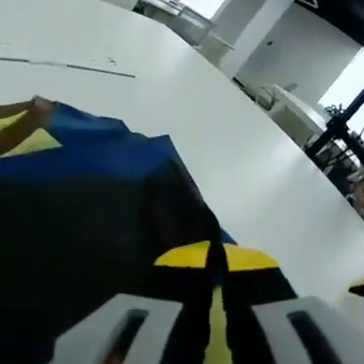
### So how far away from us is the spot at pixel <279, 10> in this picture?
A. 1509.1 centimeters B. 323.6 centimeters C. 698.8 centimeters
B

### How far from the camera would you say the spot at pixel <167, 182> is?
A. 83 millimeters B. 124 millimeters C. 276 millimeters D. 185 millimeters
D

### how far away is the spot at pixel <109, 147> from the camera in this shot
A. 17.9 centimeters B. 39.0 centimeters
A

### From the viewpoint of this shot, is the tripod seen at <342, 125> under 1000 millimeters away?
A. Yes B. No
A

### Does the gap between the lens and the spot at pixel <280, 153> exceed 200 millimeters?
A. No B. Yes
B

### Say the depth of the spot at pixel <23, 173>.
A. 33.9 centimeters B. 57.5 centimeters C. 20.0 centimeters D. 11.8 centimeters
D

